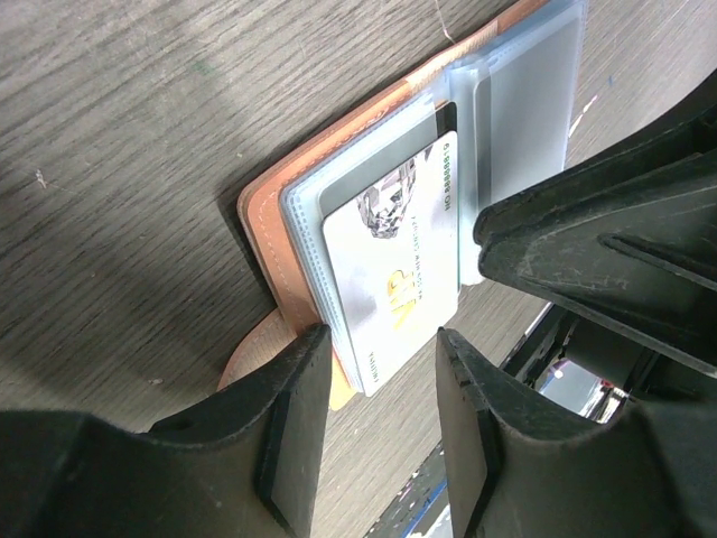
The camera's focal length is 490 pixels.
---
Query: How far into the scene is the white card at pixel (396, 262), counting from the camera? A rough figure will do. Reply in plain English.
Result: The white card at pixel (396, 262) has a depth from the camera of 15 centimetres.
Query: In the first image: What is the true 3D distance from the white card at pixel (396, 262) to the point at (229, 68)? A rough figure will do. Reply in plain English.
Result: The Euclidean distance from the white card at pixel (396, 262) to the point at (229, 68) measures 8 centimetres.
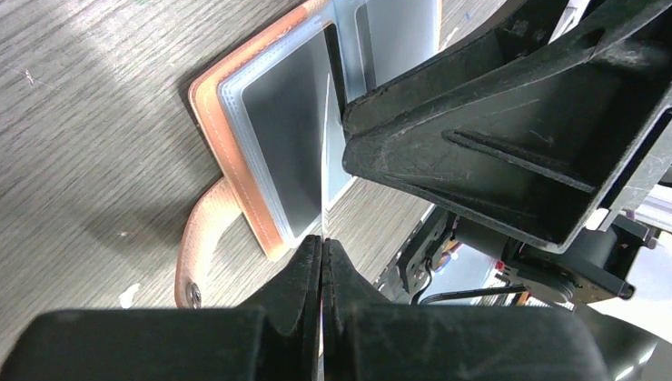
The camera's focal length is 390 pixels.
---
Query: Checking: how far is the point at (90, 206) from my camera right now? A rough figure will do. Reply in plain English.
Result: The range from the camera to the point at (90, 206) is 12 centimetres.
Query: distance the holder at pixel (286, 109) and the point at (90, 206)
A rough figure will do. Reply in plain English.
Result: The estimated distance from the point at (90, 206) to the holder at pixel (286, 109) is 8 centimetres.
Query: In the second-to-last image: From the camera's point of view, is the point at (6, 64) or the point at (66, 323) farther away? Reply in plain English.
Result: Ranking the point at (66, 323) and the point at (6, 64) by depth, the farther comes out as the point at (66, 323).
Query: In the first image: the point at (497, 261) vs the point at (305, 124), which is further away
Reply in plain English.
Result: As for the point at (497, 261) and the point at (305, 124), the farther away is the point at (497, 261).
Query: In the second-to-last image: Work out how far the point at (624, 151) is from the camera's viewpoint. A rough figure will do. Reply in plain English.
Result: Seen from the camera, the point at (624, 151) lies at a depth of 15 centimetres.
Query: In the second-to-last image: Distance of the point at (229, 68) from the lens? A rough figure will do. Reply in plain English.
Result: The point at (229, 68) is at a depth of 10 centimetres.
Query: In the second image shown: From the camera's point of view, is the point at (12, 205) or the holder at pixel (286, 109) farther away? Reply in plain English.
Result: In terms of distance to the camera, between the holder at pixel (286, 109) and the point at (12, 205) the larger belongs to the holder at pixel (286, 109).
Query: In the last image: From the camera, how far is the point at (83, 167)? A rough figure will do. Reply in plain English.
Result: The z-distance from the camera to the point at (83, 167) is 11 centimetres.
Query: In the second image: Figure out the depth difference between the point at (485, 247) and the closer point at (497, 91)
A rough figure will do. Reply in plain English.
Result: The distance from the camera to the point at (485, 247) exceeds that to the point at (497, 91) by 26 centimetres.
